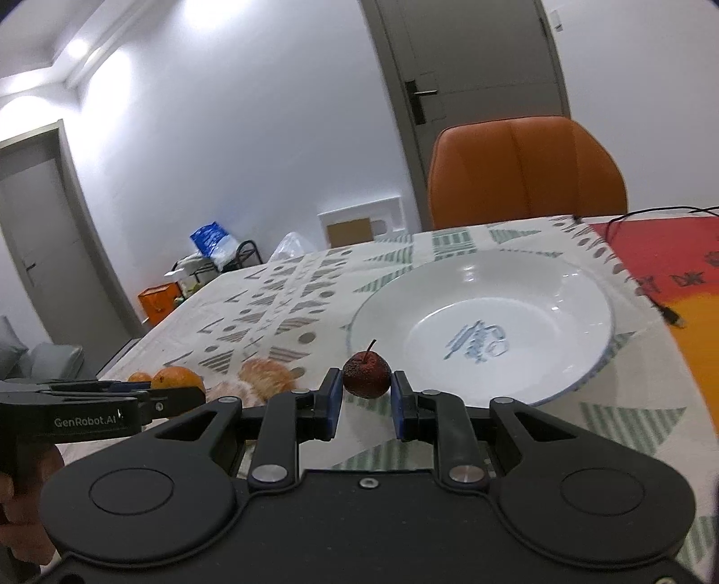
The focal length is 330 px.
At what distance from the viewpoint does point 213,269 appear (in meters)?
2.053

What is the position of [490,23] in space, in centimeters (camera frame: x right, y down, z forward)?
(59.1, -133.4, 114.8)

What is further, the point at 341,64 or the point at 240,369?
the point at 341,64

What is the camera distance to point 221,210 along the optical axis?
6.400 ft

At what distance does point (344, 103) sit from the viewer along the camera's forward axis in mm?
1517

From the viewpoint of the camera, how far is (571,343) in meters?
0.216

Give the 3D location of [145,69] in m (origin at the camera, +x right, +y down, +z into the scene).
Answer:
(-1.524, -1.555, 1.503)

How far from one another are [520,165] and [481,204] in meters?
0.156

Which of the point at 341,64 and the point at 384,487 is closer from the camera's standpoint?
the point at 384,487

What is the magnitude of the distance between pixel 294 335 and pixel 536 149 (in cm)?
68.8

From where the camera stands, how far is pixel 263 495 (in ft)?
0.165

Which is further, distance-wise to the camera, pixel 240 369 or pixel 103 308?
pixel 103 308

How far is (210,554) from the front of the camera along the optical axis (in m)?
0.034

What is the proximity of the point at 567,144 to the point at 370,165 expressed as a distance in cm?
117.7

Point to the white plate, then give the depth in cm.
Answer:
(580, 288), 24.1 cm

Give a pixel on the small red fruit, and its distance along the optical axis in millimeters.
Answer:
(366, 380), 131 millimeters

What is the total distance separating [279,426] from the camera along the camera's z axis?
0.074 meters

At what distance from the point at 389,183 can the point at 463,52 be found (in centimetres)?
80.7

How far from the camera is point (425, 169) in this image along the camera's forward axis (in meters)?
1.607
